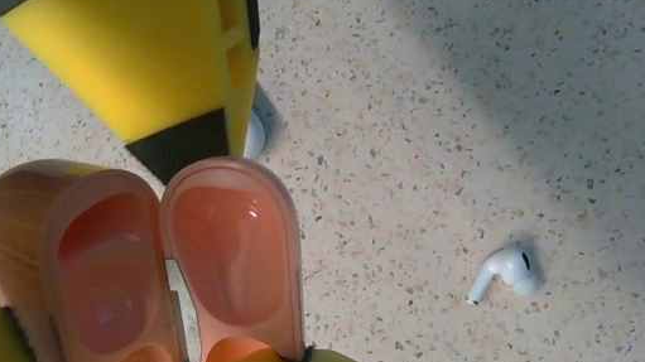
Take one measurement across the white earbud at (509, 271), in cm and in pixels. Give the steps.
Actual span: about 2.4 cm
Opposite edges: (476, 277), (534, 268)
Span in pixels = sqrt((534 - 476)^2 + (277 - 268)^2) = 59 px
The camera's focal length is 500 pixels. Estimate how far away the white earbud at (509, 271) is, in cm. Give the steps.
Depth = focal length * actual span / span in pixels = 500 * 2.4 / 59 = 20.3 cm
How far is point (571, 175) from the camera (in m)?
0.22
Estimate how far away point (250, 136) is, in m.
0.25
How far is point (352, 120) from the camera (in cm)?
24.9
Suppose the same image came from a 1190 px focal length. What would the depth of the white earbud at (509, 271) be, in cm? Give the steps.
Depth = focal length * actual span / span in pixels = 1190 * 2.4 / 59 = 48.4 cm
